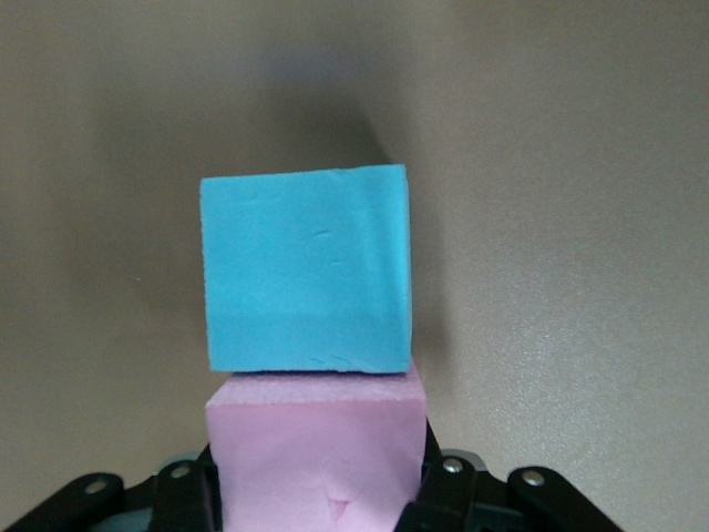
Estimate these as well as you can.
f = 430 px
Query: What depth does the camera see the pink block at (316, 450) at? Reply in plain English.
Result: Looks like 4.3 inches.
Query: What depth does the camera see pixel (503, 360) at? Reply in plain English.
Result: Looks like 6.9 inches.
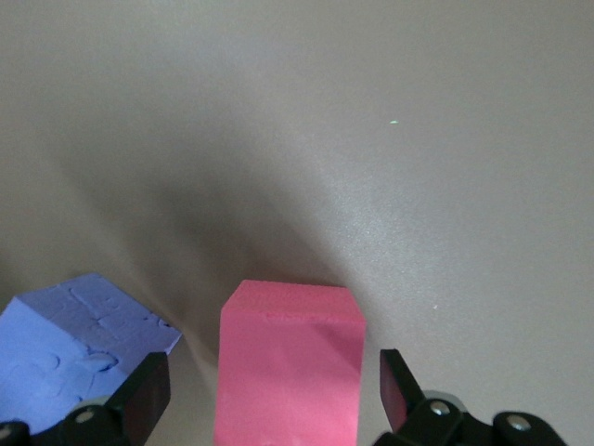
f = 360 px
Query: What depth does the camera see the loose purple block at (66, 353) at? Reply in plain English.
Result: Looks like 5.9 inches.
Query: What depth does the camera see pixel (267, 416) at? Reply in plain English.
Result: Looks like 5.9 inches.
